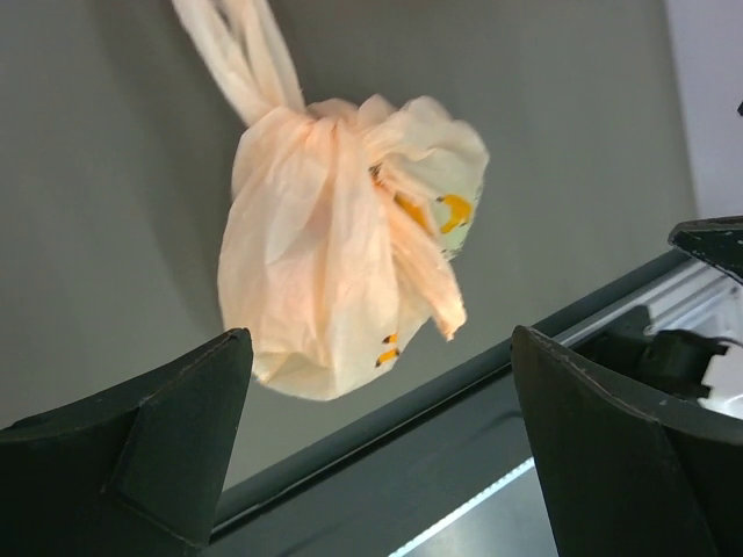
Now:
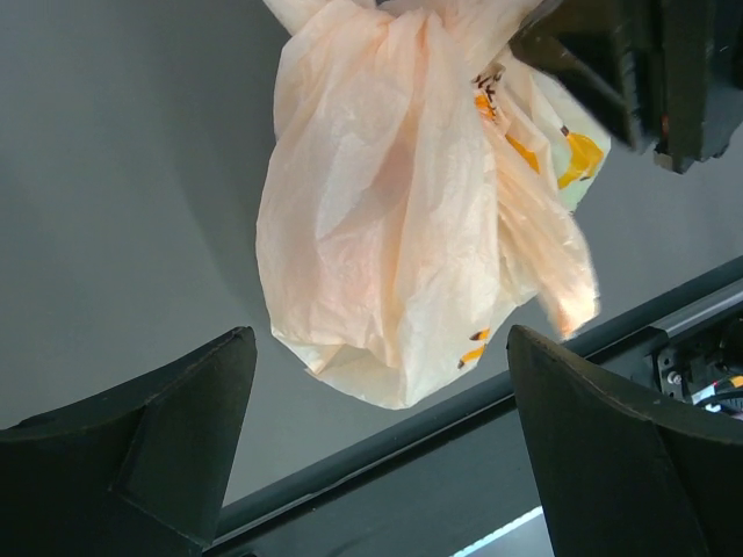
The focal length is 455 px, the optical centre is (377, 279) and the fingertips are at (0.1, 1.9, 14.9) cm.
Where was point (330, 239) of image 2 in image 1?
[276, 264]
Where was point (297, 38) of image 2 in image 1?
[252, 130]
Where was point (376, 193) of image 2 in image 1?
[307, 232]
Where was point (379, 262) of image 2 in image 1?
[311, 281]
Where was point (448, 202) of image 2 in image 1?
[356, 237]
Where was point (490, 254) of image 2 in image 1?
[388, 274]
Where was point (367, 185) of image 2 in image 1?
[301, 226]
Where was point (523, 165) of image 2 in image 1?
[406, 217]
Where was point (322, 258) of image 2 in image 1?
[270, 278]
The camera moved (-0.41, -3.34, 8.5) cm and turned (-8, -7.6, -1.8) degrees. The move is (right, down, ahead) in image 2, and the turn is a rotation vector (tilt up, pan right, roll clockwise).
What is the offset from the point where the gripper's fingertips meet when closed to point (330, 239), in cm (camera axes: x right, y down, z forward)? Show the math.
In image 1: (276, 264)
Lens distortion: small
Corrected for the turn = (276, 264) rotated by (8, 7.6, 1.8) degrees = (338, 198)
Parallax in y = 198 − 239 = -41 px
Pixels from centre = 198 − 279 = -81 px
Depth = (focal length × move down − pixels from centre × move ahead) / parallax = (455 × (-3.34) − (-81) × 8.5) / (-41) = (-1519.7 − (-688.5)) / (-41) = -831.2 / (-41) = 20.3 cm
Right of the camera = (x − centre x) × depth / focal length = (330 − 377) × 20.3 / 455 = -2.1 cm
Down from the camera = (y − centre y) × depth / focal length = (239 − 279) × 20.3 / 455 = -1.8 cm
From the fingertips = (right, down, depth) − fingertips = (-2.1, -1.8, 20.3) − (0.1, 1.9, 14.9) = (-2.2, -3.7, 5.4) cm
Is that point where the fingertips would close? no
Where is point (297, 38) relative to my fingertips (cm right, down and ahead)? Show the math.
In image 1: (252, 130)
Lens distortion: small, but the parallax is too slight for a reliable depth
Depth ≈ 19.3 cm
Right of the camera = (x − centre x) × depth / focal length = (297 − 377) × 19.3 / 455 = -3.4 cm
Down from the camera = (y − centre y) × depth / focal length = (38 − 279) × 19.3 / 455 = -10.2 cm
From the fingertips = (right, down, depth) − fingertips = (-3.4, -10.2, 19.3) − (0.1, 1.9, 14.9) = (-3.5, -12.1, 4.4) cm
Is that point where the fingertips would close? no
